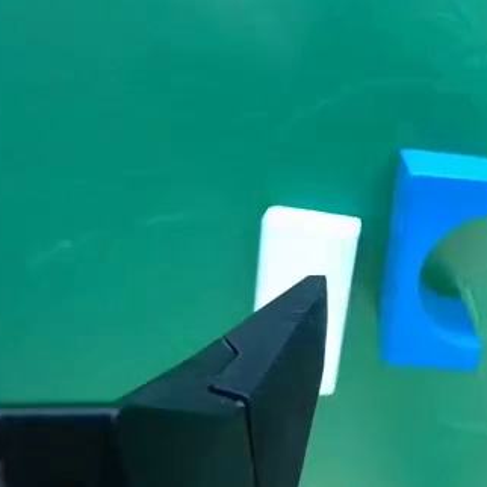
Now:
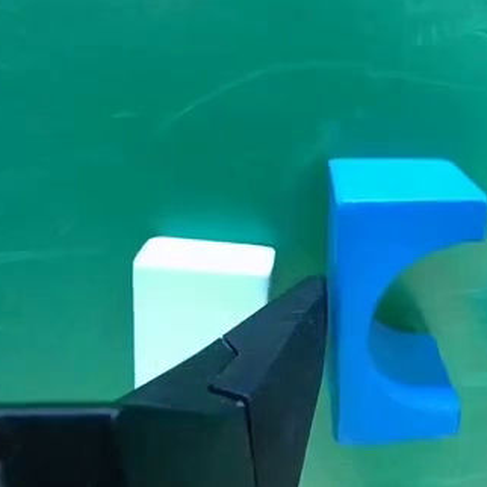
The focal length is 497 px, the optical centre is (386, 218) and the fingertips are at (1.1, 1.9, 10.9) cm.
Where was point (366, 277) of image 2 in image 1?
[418, 238]
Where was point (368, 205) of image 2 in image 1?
[423, 180]
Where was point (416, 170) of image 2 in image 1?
[465, 160]
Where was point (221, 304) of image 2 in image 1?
[319, 258]
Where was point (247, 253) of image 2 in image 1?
[341, 221]
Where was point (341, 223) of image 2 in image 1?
[402, 195]
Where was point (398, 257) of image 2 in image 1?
[443, 224]
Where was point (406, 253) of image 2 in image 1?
[449, 221]
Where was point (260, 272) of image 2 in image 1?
[350, 236]
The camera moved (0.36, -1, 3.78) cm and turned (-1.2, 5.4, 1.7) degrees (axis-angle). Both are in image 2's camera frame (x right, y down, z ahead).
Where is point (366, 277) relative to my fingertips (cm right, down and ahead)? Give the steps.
In image 1: (418, 238)
Lens distortion: small
Corrected for the turn = (418, 238) rotated by (1.2, -5.4, -1.7) degrees = (372, 227)
Disparity in y = 227 - 277 = -50 px
Pixels from centre = 227 - 218 = 9 px
Depth = (focal length × move down - pixels from centre × move ahead) / disparity = (497 × (-1) - 9 × 3.78) / (-50) = (-497 - 34.02) / (-50) = -531.02 / (-50) = 10.6 cm
Right of the camera = (x - centre x) × depth / focal length = (366 - 386) × 10.6 / 497 = -0.4 cm
Down from the camera = (y - centre y) × depth / focal length = (277 - 218) × 10.6 / 497 = 1.3 cm
From the fingertips = (right, down, depth) - fingertips = (-0.4, 1.3, 10.6) - (1.1, 1.9, 10.9) = (-1.5, -0.6, -0.3) cm
Would the fingertips close on that exact spot? yes
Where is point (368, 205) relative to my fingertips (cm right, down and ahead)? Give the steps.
In image 1: (423, 180)
Lens distortion: small
Corrected for the turn = (423, 180) rotated by (1.2, -5.4, -1.7) degrees = (375, 169)
Disparity in y = 169 - 205 = -36 px
Pixels from centre = 169 - 218 = -49 px
Depth = (focal length × move down - pixels from centre × move ahead) / disparity = (497 × (-1) - (-49) × 3.78) / (-36) = (-497 - (-185.22)) / (-36) = -311.78 / (-36) = 8.7 cm
Right of the camera = (x - centre x) × depth / focal length = (368 - 386) × 8.7 / 497 = -0.3 cm
Down from the camera = (y - centre y) × depth / focal length = (205 - 218) × 8.7 / 497 = -0.2 cm
From the fingertips = (right, down, depth) - fingertips = (-0.3, -0.2, 8.7) - (1.1, 1.9, 10.9) = (-1.4, -2.1, -2.2) cm
Would the fingertips close on that exact spot? no
